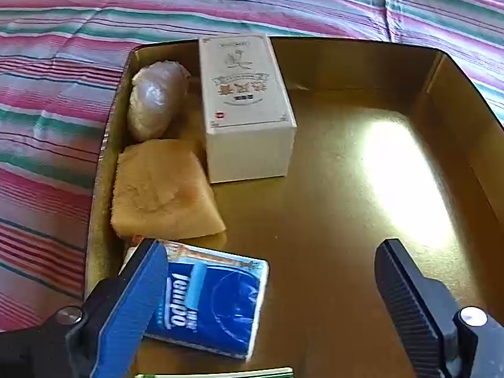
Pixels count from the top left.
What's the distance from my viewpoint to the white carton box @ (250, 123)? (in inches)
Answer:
8.0 inches
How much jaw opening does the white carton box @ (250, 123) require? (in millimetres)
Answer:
52 millimetres
